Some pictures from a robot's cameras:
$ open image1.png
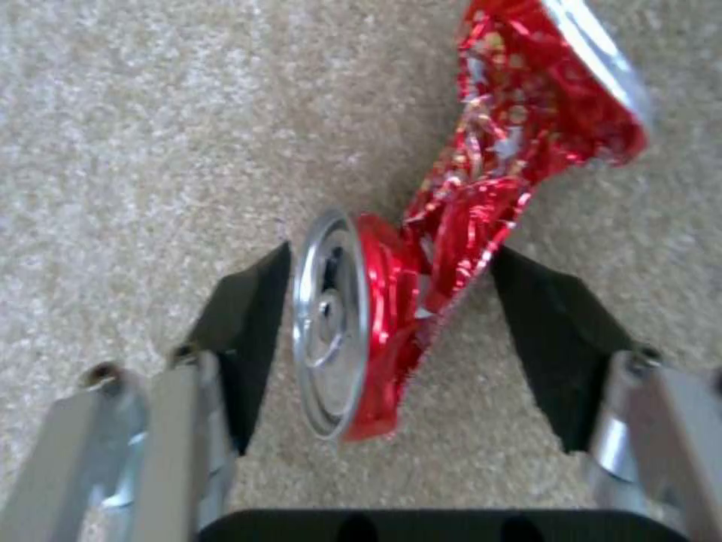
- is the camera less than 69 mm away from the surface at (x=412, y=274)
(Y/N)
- N.
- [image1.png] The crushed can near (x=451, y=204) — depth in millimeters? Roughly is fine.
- 104 mm.
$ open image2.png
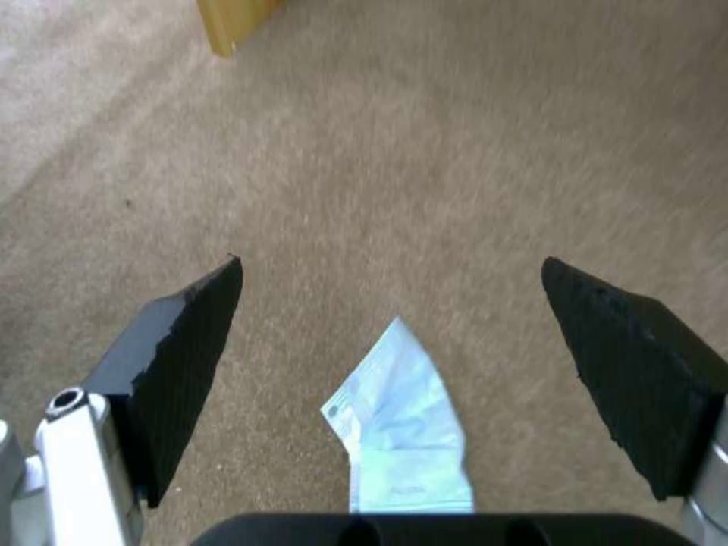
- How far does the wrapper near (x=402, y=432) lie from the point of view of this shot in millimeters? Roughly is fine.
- 278 mm.
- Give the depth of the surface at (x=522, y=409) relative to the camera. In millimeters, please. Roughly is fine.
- 285 mm.
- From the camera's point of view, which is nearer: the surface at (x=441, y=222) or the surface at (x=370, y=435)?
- The surface at (x=370, y=435).
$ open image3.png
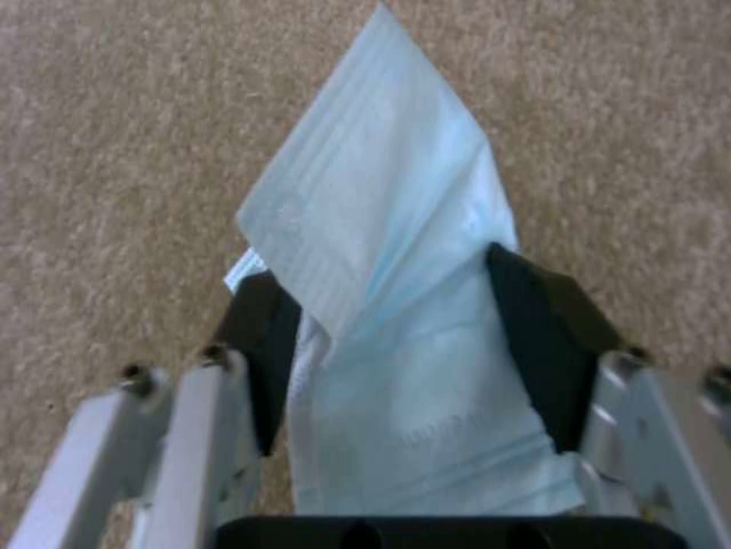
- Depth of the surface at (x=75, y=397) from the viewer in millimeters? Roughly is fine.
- 119 mm.
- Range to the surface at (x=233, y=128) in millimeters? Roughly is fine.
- 134 mm.
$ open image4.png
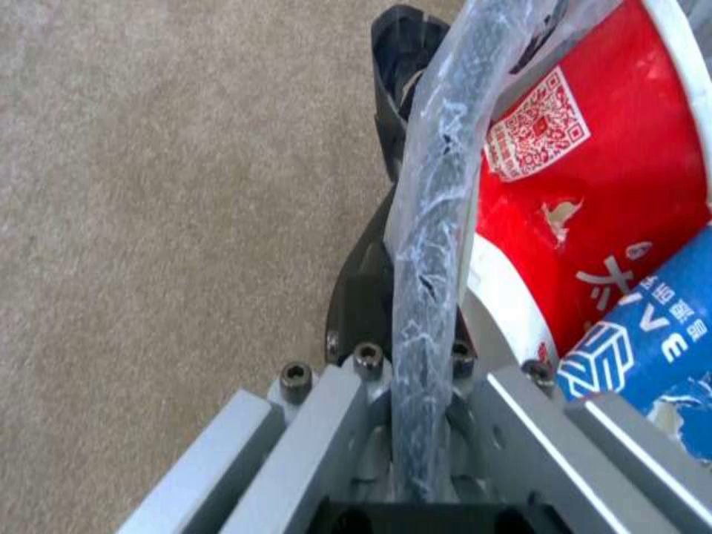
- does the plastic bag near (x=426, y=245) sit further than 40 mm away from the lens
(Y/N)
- Y.
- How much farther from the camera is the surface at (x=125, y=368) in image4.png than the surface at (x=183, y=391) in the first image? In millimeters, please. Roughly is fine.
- 280 mm.
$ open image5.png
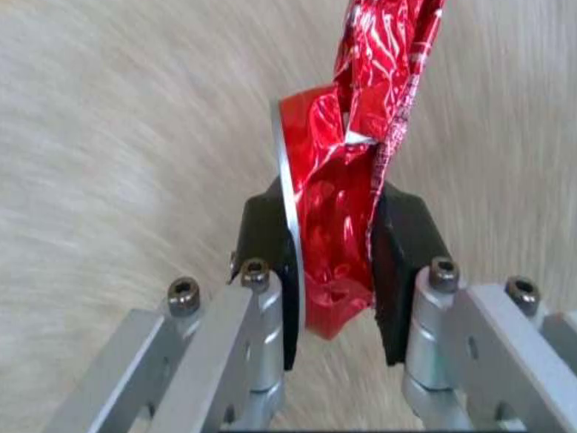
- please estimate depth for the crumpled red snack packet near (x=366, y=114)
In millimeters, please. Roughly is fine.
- 101 mm.
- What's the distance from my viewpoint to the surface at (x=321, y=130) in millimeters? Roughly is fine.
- 104 mm.
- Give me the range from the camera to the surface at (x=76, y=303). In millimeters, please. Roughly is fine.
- 204 mm.
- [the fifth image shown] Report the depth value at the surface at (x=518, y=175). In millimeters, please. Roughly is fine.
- 194 mm.
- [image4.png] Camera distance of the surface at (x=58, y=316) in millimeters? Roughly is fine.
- 355 mm.
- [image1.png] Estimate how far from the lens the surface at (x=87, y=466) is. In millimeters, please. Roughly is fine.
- 65 mm.
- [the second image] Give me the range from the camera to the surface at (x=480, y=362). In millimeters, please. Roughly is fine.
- 301 mm.
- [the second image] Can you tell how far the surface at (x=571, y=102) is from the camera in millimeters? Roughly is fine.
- 409 mm.
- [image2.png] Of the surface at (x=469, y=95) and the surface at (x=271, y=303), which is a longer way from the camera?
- The surface at (x=469, y=95).
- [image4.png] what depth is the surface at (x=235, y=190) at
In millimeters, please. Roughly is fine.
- 419 mm.
